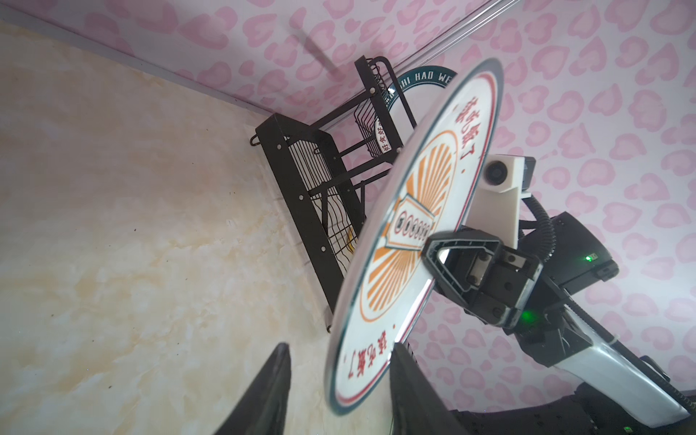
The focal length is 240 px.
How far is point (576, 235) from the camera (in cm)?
24.2
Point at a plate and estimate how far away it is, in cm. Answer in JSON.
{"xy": [414, 226], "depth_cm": 14.4}
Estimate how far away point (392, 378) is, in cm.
9.0
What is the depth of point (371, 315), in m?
0.128
